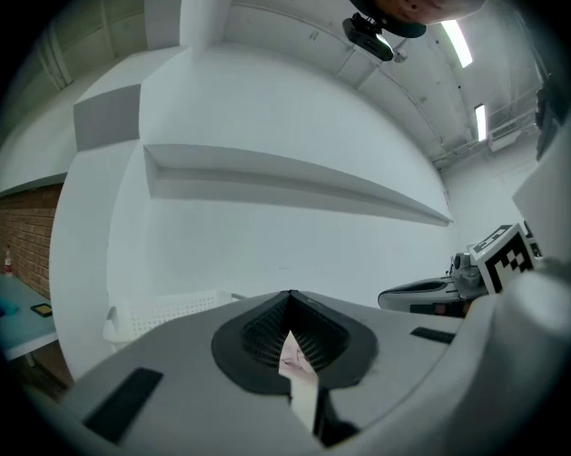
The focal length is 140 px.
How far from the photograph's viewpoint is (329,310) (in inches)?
2.82

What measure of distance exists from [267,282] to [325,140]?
73.5cm

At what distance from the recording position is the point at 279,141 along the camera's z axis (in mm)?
506

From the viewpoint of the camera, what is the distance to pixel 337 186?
0.766 m

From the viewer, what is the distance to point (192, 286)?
0.432 metres

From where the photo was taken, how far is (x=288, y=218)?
0.630m

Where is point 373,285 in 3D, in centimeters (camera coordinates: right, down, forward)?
(56.5, 37.1, 76.2)

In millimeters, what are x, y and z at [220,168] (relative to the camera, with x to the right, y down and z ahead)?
(-285, -261, 537)

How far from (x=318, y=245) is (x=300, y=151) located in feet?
1.439

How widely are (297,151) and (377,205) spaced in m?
0.773

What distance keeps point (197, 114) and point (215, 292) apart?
0.699 meters

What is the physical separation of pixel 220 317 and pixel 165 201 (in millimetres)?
610

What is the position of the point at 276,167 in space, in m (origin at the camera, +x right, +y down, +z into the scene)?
(-0.040, -0.266, 0.568)

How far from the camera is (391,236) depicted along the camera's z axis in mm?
936

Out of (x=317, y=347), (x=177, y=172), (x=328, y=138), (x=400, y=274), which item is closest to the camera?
(x=317, y=347)

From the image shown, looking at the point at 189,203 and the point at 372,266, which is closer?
the point at 189,203

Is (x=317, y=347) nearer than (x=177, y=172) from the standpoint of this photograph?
Yes

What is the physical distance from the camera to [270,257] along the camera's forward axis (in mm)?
566

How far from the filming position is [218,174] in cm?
54.7

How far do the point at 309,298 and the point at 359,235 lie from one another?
812 mm

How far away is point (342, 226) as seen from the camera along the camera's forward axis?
2.448 ft

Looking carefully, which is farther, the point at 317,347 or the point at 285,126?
the point at 285,126

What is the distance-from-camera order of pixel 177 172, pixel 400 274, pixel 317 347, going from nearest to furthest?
pixel 317 347 → pixel 177 172 → pixel 400 274
